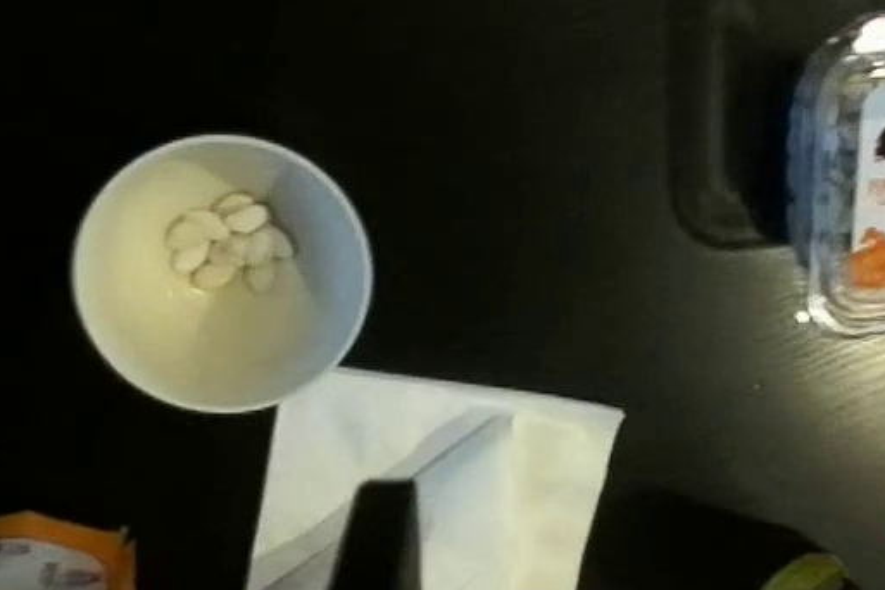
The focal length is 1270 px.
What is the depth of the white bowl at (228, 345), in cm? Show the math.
Actual size ≈ 11.7 cm
Edges: (95, 349), (344, 195)
Apparent size = √((344 − 95)² + (349 − 195)²) = 293 px
Depth = focal length × actual size ÷ apparent size = 1270 × 11.7 ÷ 293 = 50.7 cm
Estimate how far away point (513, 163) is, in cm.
57.4
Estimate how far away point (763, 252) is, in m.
0.614
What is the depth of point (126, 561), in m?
0.599
